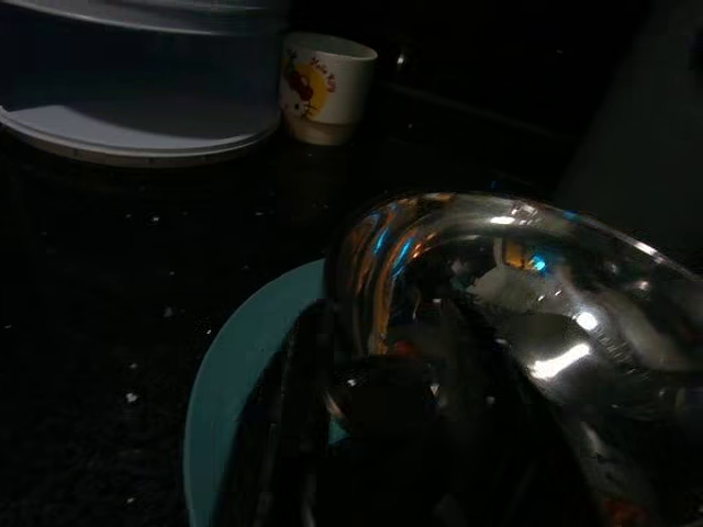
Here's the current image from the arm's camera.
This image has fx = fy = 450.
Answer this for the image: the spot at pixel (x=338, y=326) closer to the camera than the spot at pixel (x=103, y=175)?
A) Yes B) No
A)
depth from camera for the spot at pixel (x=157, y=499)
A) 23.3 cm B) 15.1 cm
B)
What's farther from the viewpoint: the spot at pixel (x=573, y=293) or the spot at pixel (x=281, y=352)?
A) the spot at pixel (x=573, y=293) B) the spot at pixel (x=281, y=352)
A)
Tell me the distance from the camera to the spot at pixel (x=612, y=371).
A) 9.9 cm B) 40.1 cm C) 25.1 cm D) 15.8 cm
D)
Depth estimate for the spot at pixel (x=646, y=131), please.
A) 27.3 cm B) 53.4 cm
A)
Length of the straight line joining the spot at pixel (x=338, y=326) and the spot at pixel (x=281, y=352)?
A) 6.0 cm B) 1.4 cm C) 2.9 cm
B)
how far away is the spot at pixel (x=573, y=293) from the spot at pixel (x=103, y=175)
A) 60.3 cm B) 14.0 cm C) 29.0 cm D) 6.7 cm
C)
